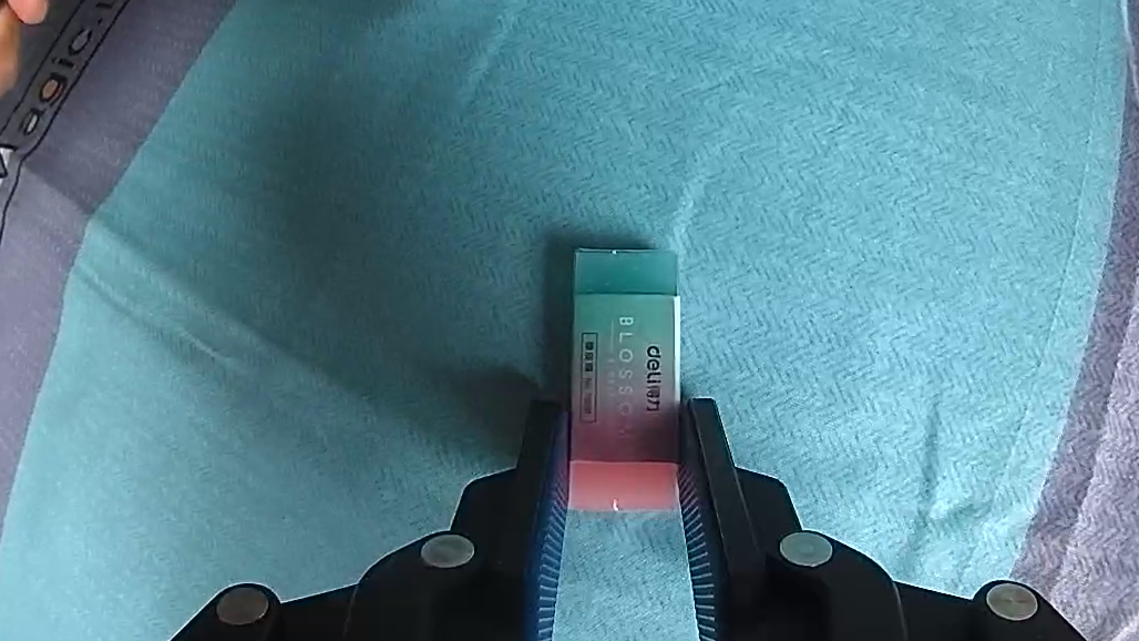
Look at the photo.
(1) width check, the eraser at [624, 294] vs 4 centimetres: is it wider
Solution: No
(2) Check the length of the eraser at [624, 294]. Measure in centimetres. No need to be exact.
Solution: 5 centimetres
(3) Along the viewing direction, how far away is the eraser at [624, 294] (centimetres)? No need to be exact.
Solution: 13 centimetres
